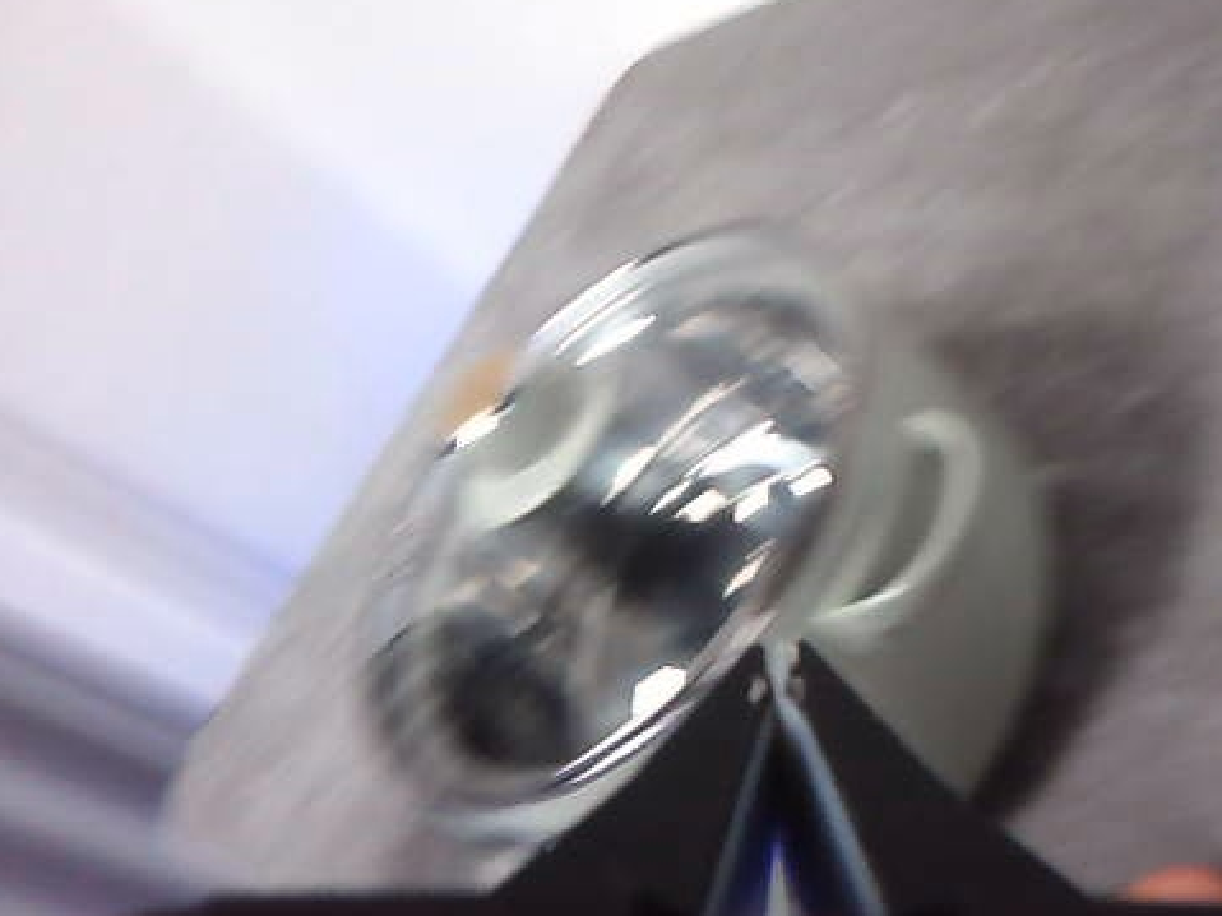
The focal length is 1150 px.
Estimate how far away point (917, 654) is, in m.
0.35
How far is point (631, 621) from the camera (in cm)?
51.5
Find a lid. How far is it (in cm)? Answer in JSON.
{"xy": [603, 537], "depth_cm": 51.5}
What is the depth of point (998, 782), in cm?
40.3
